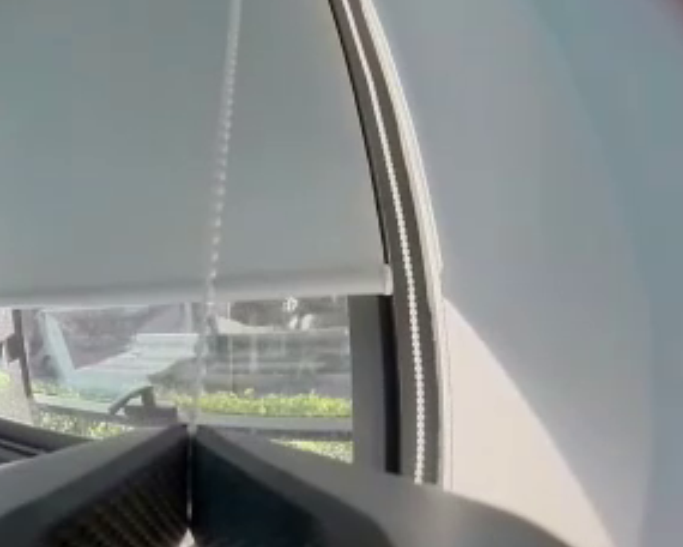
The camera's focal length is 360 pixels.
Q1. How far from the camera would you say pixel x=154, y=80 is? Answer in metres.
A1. 0.382

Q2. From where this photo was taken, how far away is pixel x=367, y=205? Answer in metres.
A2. 0.344

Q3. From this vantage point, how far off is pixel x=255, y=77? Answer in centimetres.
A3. 37.5

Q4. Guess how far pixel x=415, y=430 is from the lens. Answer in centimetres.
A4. 31.8

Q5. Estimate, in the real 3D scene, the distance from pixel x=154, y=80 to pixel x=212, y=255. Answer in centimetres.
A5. 26.0

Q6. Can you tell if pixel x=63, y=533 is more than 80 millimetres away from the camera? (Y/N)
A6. N

